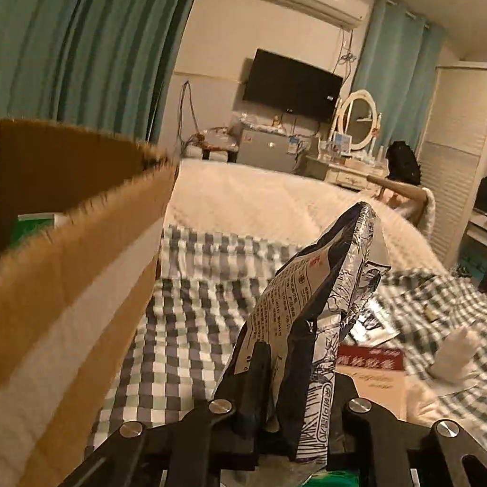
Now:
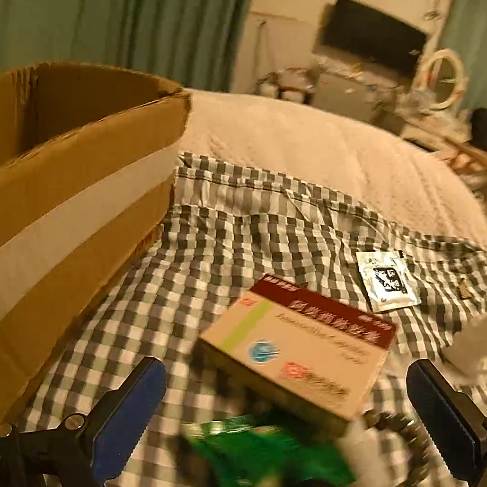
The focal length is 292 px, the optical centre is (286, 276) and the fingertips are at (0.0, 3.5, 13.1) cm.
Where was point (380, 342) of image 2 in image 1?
[396, 366]
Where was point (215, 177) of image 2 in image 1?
[189, 246]
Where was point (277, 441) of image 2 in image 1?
[342, 481]
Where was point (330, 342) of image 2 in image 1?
[357, 378]
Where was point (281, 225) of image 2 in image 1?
[262, 287]
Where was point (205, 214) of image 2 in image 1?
[187, 285]
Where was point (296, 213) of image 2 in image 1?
[272, 273]
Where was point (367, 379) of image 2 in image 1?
[400, 398]
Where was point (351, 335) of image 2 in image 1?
[371, 368]
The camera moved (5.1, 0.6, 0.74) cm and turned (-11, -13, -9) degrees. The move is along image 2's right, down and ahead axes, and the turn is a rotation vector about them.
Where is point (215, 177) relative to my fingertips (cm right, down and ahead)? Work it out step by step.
In image 1: (189, 246)
Lens distortion: small
Corrected for the turn = (189, 246) rotated by (11, 13, 9) degrees = (266, 180)
Disparity in x = 266 - 215 = 51 px
Pixels from centre = 266 - 286 = -20 px
Depth = (focal length * move right - pixels from centre * move ahead) / disparity = (292 * 5.1 - (-20) * 0.74) / 51 = (1489.2 - (-14.8)) / 51 = 1504 / 51 = 29.5 cm
Right of the camera ≈ -7.6 cm
Down from the camera ≈ -10.6 cm
From the fingertips = (right, down, depth) - fingertips = (-7.6, -10.6, 29.5) - (0.0, 3.5, 13.1) = (-7.6, -14.1, 16.4) cm
Between the fingers? no
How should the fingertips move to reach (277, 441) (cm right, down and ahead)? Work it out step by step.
In image 1: (342, 481)
Lens distortion: noticeable, but triangulation still works here
Corrected for the turn = (342, 481) rotated by (11, 13, 9) degrees = (377, 426)
Disparity in x = 377 - 277 = 100 px
Pixels from centre = 377 - 286 = 91 px
Depth = (focal length * move right - pixels from centre * move ahead) / disparity = (292 * 5.1 - 91 * 0.74) / 100 = (1489.2 - 67.34) / 100 = 1421.86 / 100 = 14.2 cm
Right of the camera ≈ -0.5 cm
Down from the camera ≈ 9.1 cm
From the fingertips = (right, down, depth) - fingertips = (-0.5, 9.1, 14.2) - (0.0, 3.5, 13.1) = (-0.5, 5.6, 1.1) cm
Between the fingers? no
